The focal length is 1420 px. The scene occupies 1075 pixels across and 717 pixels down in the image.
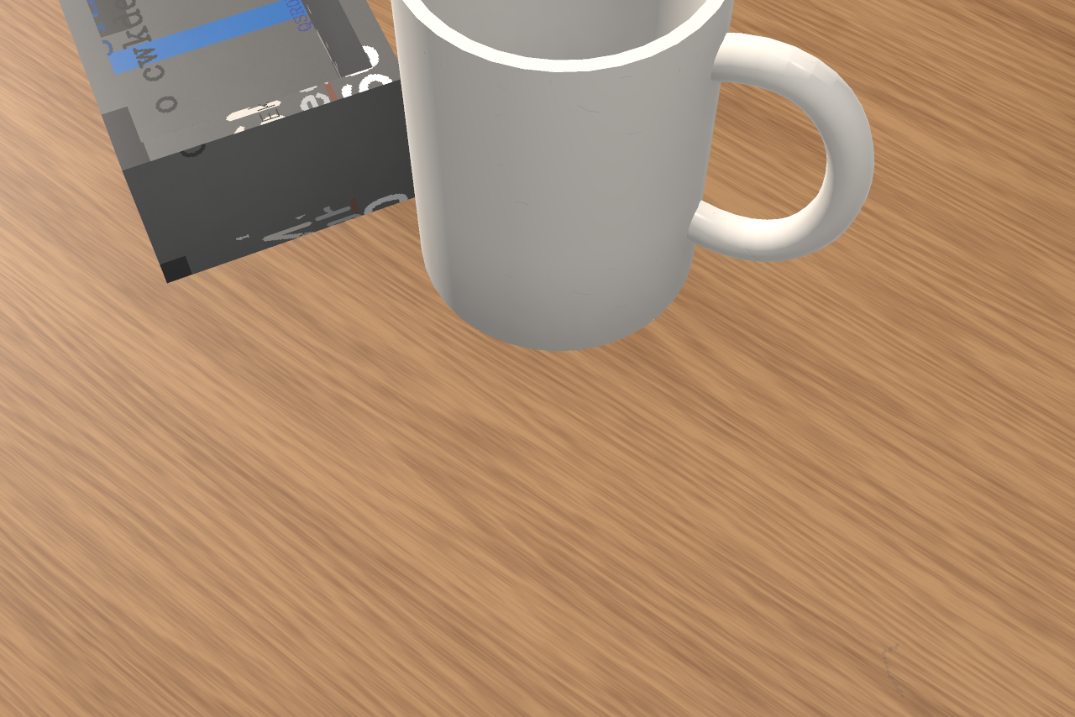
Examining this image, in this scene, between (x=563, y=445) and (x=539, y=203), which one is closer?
(x=539, y=203)

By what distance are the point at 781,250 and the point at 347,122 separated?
0.351 feet

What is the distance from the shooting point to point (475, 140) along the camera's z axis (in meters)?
0.288

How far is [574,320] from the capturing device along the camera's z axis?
33.7 cm

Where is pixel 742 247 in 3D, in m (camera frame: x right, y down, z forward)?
(0.048, -0.026, 0.332)

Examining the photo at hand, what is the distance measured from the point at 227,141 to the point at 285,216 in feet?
0.113

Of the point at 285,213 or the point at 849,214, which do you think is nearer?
the point at 849,214

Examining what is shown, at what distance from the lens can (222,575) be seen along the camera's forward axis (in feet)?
1.043

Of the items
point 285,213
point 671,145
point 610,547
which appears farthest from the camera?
point 285,213

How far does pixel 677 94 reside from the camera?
281mm

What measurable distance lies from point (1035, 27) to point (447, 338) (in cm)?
19.5

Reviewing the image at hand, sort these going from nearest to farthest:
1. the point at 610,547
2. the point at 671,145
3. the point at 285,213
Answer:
the point at 671,145 < the point at 610,547 < the point at 285,213

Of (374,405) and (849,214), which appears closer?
(849,214)

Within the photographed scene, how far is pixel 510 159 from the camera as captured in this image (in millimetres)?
288

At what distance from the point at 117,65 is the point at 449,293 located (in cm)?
12.3

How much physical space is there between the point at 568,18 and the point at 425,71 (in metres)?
0.074

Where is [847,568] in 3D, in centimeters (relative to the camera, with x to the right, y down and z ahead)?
(7.0, 4.7, 31.8)

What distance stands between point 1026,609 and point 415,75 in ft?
0.579

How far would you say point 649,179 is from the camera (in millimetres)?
299

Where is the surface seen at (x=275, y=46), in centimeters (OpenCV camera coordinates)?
(-7.3, -8.7, 39.7)

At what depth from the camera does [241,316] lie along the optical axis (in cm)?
35.4

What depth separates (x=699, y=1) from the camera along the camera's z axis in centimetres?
31.1

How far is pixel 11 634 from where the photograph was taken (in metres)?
0.311
